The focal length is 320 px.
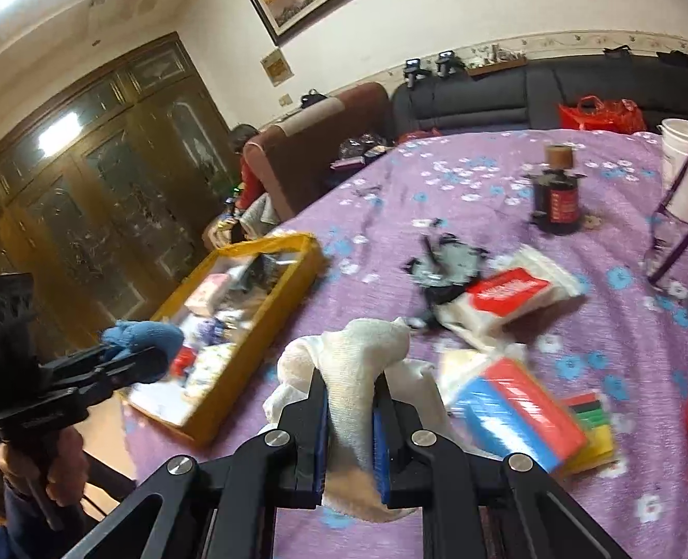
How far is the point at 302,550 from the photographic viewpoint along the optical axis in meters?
0.156

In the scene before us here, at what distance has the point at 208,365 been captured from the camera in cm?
32.0

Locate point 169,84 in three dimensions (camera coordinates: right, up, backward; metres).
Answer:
(-1.872, 2.143, -2.579)

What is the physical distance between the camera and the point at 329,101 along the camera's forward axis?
5.228 ft

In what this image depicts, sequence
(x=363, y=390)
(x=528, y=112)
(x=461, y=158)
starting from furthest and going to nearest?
(x=528, y=112)
(x=461, y=158)
(x=363, y=390)

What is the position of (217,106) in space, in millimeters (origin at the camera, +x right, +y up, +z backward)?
(-1441, 2002, -3049)

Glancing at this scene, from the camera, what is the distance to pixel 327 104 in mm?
1578

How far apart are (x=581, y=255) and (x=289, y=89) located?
8.941 ft

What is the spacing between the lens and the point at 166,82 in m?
2.549

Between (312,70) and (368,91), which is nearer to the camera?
(368,91)

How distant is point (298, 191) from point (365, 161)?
40.4 centimetres

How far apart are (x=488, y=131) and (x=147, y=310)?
3.306 metres

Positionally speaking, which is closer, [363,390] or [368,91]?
[363,390]

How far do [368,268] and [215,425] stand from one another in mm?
256

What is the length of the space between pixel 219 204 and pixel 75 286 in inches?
72.32

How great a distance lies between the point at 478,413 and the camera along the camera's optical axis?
0.162 metres

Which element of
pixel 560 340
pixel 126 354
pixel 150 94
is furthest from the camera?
pixel 150 94

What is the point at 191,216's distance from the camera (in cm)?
312.1

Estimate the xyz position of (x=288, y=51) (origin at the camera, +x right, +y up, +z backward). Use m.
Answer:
(-0.440, 1.830, -2.042)

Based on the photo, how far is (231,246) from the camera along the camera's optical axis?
1.787 feet

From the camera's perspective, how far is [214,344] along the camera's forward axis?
1.203 ft

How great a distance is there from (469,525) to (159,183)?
3.514 m

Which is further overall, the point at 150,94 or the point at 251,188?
the point at 150,94
